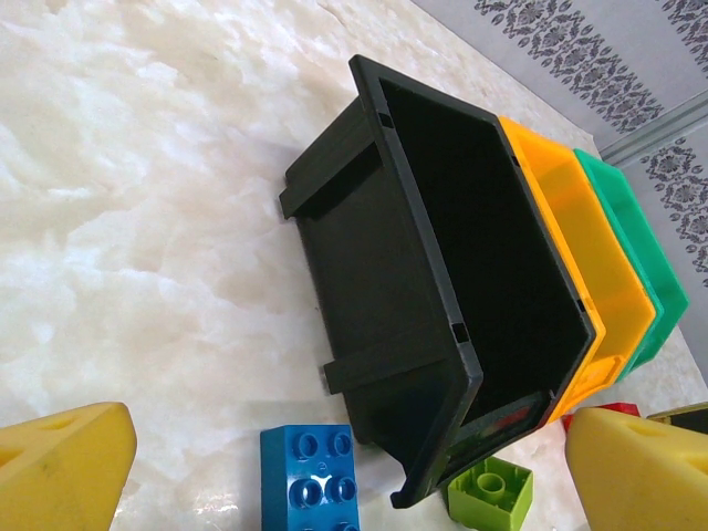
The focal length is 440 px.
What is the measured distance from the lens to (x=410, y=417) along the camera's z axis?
166 millimetres

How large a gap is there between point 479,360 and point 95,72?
24.9 cm

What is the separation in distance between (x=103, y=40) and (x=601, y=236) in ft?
1.107

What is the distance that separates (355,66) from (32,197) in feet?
0.442

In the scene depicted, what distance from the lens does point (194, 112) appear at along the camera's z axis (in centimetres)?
22.0

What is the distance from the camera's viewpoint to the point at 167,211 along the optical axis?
0.617 feet

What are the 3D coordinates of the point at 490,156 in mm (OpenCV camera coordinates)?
(85, -67, 257)

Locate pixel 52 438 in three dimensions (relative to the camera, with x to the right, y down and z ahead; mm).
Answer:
(-50, 29, 74)

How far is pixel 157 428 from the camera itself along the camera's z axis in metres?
0.151

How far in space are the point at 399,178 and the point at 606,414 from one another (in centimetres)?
10.8

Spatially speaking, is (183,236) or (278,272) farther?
(278,272)

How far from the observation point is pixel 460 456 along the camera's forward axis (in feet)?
0.610

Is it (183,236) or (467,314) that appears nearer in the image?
(183,236)

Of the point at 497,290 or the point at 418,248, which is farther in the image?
the point at 497,290

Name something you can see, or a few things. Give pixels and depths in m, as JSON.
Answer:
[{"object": "blue two-by-two brick", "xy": [310, 481], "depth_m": 0.157}, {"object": "lime green single-stud brick", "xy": [492, 487], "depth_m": 0.215}]

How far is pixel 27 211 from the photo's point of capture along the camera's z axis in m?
0.153

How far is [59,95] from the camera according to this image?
178 mm

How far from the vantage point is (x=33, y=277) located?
146mm
